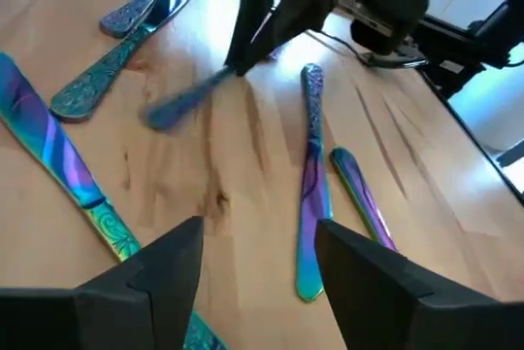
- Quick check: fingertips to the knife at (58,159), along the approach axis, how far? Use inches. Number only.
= 1.5
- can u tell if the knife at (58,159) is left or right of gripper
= left
